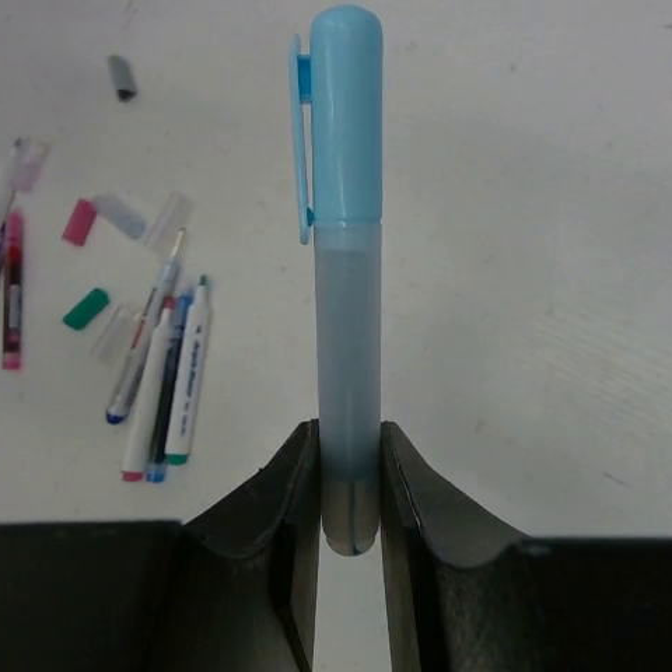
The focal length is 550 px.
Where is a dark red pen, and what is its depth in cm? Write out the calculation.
Pixel: (11, 363)
Opposite edges: (11, 369), (14, 210)
Size in pixels = √((14 - 11)² + (369 - 210)²) = 159 px
Real size ≈ 11.3 cm
Depth = focal length × real size / size in pixels = 550 × 11.3 / 159 = 39.1 cm
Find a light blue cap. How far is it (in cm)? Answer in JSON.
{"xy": [338, 77], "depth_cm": 10.2}
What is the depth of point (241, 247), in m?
0.324
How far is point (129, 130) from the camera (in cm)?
36.5
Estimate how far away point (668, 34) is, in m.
0.260
